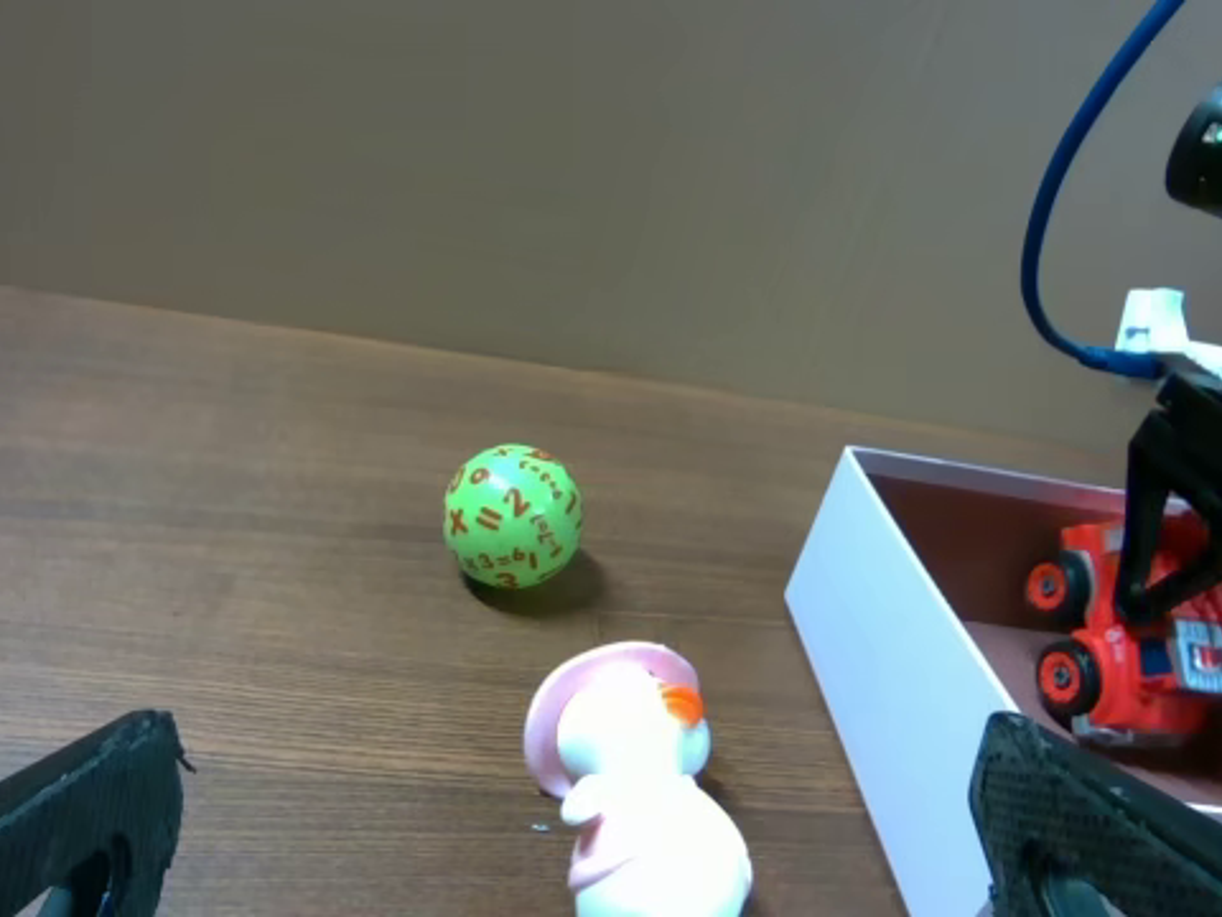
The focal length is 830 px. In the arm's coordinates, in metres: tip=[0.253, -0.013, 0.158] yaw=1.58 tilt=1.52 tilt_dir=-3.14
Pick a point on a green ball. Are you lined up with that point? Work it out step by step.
Green ball: at (515, 510)
Spot straight below the gripper: below the picture
Offset right in the picture ≈ -0.007 m
Offset up in the picture ≈ 0.230 m
Picture right, in the arm's axes = (cos(yaw), sin(yaw)) = (cos(1.58), sin(1.58)) = (-0.009, 1.000)
Picture up, in the arm's axes = (-sin(yaw), cos(yaw)) = (-1.000, -0.009)
Move = offset right · picture right + offset up · picture up = -0.007 · (-0.009, 1.000) + 0.230 · (-1.000, -0.009) = (-0.230, -0.009) m
Target = tip + move = (0.253, -0.013) + (-0.230, -0.009) = (0.023, -0.022) m
Length of the move = √((-0.230)² + (-0.009)²) = 0.230 m
Lined up (within 0.02 m)? 0.230 ≥ 0.02, so no
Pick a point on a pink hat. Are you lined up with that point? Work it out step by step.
Pink hat: at (640, 653)
Spot straight below the gripper: below the picture
Offset right in the picture ≈ 0.045 m
Offset up in the picture ≈ 0.158 m
Picture right, in the arm's axes = (cos(yaw), sin(yaw)) = (cos(1.58), sin(1.58)) = (-0.009, 1.000)
Picture up, in the arm's axes = (-sin(yaw), cos(yaw)) = (-1.000, -0.009)
Move = offset right · picture right + offset up · picture up = 0.045 · (-0.009, 1.000) + 0.158 · (-1.000, -0.009) = (-0.158, 0.044) m
Target = tip + move = (0.253, -0.013) + (-0.158, 0.044) = (0.095, 0.031) m
Length of the move = √((-0.158)² + 0.044²) = 0.164 m
Lined up (within 0.02 m)? 0.164 ≥ 0.02, so no
